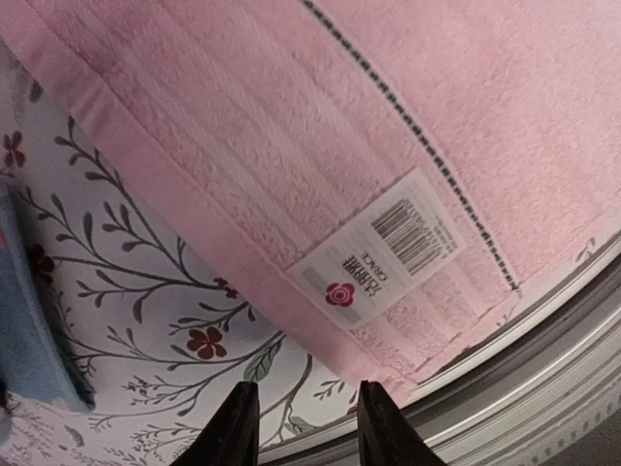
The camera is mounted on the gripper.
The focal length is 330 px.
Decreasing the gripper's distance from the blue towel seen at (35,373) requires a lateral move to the left.
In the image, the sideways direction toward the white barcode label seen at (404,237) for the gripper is right.
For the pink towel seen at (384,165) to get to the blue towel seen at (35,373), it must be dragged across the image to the left.
